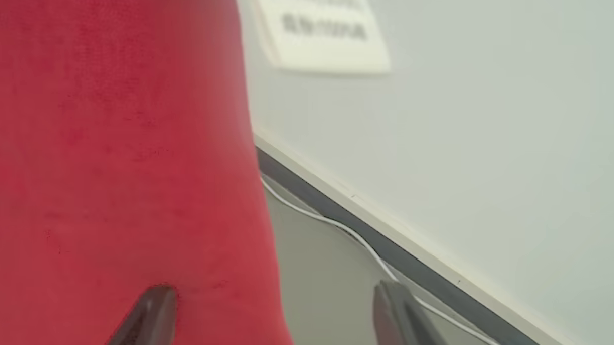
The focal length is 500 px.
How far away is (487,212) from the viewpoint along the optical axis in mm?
629

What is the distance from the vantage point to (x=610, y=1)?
0.486 m

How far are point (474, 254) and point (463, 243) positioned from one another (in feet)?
0.066

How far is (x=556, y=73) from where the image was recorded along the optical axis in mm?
534

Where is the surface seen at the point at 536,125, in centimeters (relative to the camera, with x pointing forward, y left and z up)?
(56.0, -24.2, 4.8)

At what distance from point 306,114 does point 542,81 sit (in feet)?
1.147

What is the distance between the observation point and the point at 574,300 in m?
0.583

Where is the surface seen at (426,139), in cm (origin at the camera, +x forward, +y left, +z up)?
(66.2, -15.0, 4.0)

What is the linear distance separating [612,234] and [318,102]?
420mm

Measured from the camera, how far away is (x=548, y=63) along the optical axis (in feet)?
1.761

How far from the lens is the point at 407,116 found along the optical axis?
0.671m

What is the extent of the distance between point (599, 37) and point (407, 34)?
20.8 cm

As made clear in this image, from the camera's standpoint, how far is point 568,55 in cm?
52.2

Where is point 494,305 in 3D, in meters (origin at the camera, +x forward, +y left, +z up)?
(0.641, -0.241, -0.171)

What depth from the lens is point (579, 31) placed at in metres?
0.509

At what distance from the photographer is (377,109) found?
70.1 centimetres
